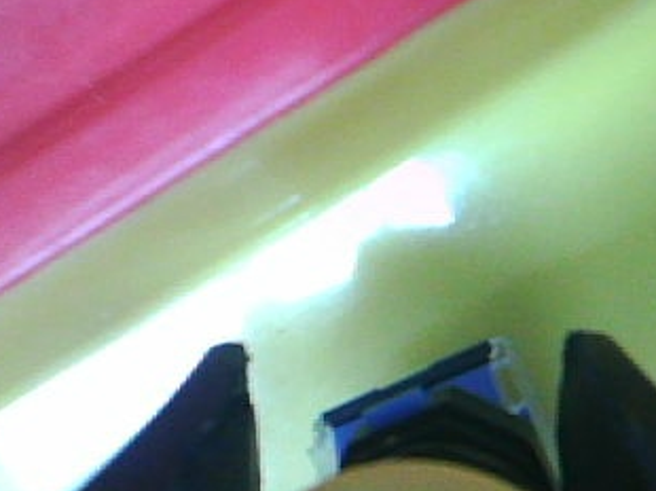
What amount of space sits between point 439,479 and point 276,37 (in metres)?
0.066

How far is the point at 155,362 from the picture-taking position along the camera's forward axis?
17.3 cm

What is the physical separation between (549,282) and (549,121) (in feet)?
0.082

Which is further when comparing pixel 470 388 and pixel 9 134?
pixel 9 134

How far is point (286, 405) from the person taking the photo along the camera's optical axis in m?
0.170

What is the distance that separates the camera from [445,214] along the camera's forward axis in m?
0.162

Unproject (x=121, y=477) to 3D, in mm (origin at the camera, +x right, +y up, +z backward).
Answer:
(-16, -18, -88)

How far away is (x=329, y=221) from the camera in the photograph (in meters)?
0.166

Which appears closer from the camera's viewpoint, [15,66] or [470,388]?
[470,388]

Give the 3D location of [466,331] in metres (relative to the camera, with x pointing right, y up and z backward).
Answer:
(0.022, -0.013, -0.164)

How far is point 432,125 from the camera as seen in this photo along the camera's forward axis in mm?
160

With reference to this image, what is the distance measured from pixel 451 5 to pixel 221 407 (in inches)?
2.36

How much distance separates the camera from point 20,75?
0.566 ft

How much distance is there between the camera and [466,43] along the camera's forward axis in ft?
0.485

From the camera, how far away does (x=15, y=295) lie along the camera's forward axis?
0.145 metres

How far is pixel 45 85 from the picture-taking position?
0.564ft

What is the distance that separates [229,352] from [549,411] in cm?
6.9

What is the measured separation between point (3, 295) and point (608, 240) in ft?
0.287

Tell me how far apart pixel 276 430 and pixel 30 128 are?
6.3cm

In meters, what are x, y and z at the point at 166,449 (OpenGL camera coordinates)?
(-0.014, -0.017, -0.092)
